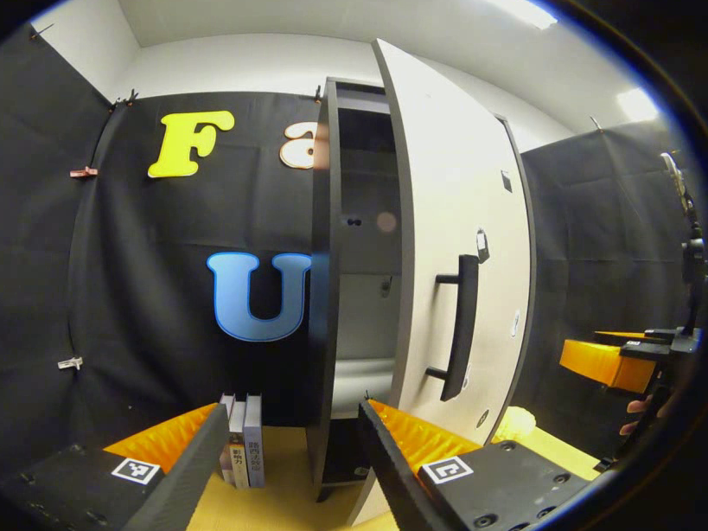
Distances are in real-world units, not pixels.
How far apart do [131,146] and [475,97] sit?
5.394 ft

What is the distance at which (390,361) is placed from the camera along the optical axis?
2.072 feet

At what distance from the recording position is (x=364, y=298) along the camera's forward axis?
637mm

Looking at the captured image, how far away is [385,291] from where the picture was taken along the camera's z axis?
2.137ft

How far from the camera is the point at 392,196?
2.191 feet

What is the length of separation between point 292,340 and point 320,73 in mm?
1157

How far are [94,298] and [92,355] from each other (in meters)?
0.219

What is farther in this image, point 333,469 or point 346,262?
point 346,262

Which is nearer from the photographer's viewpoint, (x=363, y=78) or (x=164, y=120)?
(x=164, y=120)

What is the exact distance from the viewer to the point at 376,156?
0.666m

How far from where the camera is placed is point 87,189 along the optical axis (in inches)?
21.29

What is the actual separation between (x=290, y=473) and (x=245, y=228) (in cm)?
76.8

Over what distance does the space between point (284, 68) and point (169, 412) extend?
5.004 ft

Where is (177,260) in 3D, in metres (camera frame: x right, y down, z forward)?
(-0.494, -0.019, 0.666)

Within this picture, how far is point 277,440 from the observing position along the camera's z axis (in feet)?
2.050

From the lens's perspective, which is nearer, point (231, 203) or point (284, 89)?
point (231, 203)

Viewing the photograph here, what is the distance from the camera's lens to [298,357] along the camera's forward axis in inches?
29.59

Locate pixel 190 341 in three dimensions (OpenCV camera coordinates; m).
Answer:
(-0.458, 0.249, 0.661)

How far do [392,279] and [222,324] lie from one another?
0.479 metres

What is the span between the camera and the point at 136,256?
0.619 meters

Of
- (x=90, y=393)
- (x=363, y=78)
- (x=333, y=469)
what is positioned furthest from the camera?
(x=363, y=78)

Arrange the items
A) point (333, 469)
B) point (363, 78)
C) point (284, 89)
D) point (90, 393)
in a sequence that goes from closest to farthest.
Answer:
point (333, 469) < point (90, 393) < point (284, 89) < point (363, 78)

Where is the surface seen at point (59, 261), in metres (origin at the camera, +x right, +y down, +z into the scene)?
(-0.814, -0.025, 0.441)
